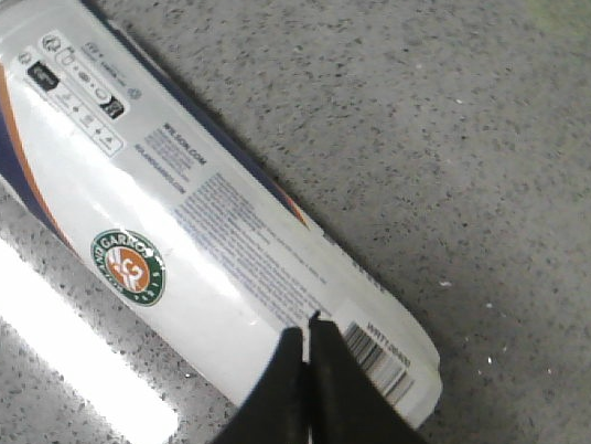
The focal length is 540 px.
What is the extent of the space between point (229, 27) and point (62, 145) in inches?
4.44

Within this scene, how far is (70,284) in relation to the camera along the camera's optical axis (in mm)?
240

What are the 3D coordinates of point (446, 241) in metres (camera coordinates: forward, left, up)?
(0.271, -0.075, -0.010)

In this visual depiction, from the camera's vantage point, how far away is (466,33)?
0.938ft

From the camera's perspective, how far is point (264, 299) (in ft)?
0.63

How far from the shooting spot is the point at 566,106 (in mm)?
291

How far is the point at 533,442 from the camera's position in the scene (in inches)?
10.48

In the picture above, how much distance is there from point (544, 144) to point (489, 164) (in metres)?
0.03

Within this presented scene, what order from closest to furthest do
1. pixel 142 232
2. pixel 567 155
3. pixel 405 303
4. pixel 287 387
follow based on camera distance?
pixel 287 387
pixel 142 232
pixel 405 303
pixel 567 155

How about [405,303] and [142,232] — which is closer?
[142,232]

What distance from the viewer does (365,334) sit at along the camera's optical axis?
199 millimetres

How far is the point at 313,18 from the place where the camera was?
273 mm

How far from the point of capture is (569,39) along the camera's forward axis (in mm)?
296

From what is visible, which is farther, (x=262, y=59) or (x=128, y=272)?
(x=262, y=59)

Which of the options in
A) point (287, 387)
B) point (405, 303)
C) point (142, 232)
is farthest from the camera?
point (405, 303)

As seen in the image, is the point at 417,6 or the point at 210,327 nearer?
the point at 210,327

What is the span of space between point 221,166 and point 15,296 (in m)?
0.11

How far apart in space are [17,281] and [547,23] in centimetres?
29.4

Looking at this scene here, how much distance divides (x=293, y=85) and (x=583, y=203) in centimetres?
16.4

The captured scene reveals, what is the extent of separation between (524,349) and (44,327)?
0.737 feet

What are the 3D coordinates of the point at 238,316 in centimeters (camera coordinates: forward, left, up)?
(19.1, 2.0, -3.3)

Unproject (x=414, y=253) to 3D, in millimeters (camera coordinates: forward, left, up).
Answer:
(268, -58, -15)

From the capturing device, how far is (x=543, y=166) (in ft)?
0.93
